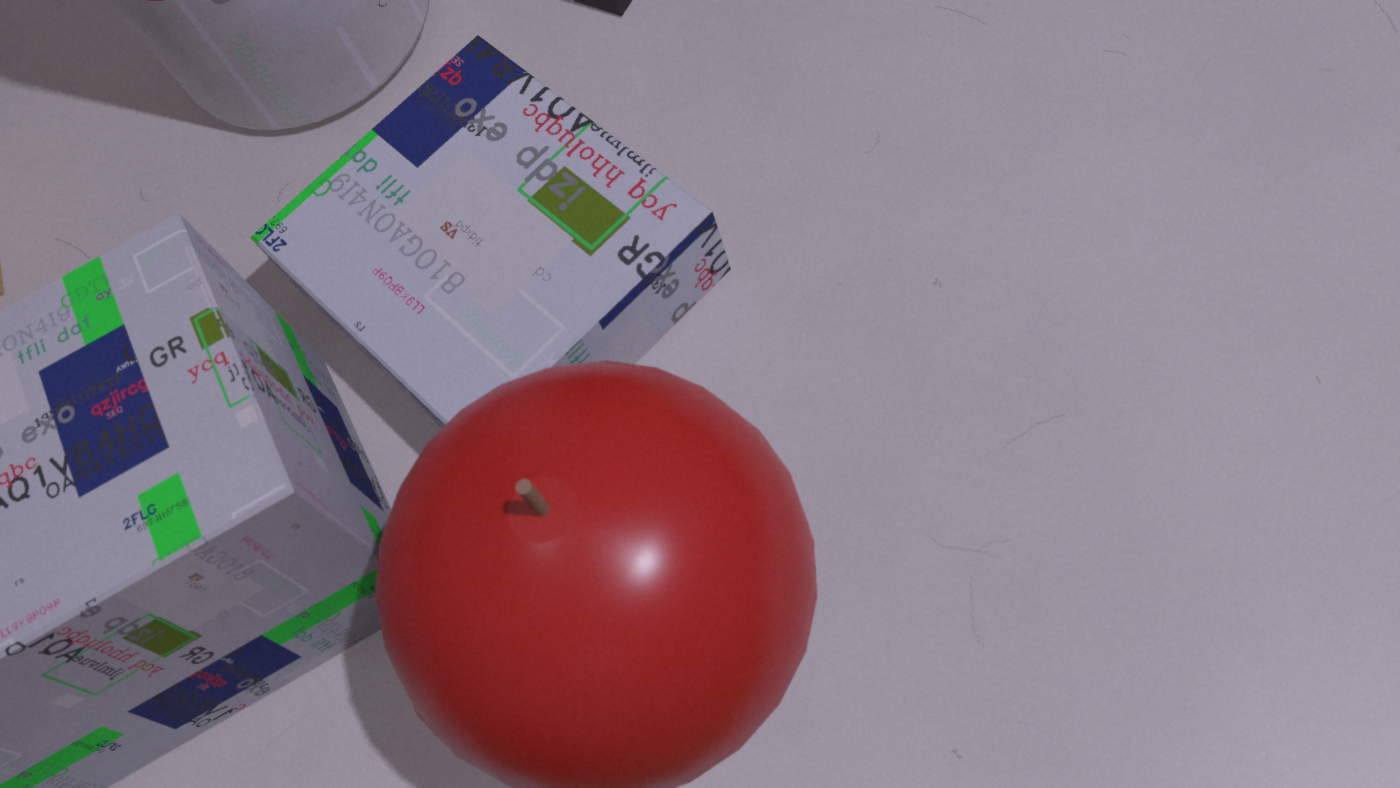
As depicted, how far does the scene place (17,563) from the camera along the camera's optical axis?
23.3cm

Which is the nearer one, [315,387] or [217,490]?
[217,490]

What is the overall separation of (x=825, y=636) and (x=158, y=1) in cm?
21.0

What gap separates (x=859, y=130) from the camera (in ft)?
1.06

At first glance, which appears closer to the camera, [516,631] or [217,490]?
[516,631]

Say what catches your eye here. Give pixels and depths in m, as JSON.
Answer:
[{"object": "box", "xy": [493, 238], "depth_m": 0.295}]

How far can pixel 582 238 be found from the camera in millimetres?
291

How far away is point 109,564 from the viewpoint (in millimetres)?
230

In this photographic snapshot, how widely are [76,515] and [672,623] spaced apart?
0.11 m

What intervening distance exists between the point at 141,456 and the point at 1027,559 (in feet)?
0.56

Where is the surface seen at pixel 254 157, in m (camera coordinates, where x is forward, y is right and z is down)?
(0.353, -0.119, -0.063)

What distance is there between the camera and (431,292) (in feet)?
0.96

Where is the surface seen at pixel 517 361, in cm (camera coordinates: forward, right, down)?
(28.1, -3.9, -0.7)

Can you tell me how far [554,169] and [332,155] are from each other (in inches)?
3.19

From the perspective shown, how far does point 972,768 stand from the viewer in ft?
0.84

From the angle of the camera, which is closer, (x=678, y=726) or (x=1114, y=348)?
(x=678, y=726)

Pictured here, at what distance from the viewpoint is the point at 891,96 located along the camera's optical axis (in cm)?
32.5

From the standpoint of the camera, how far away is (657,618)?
0.684 ft
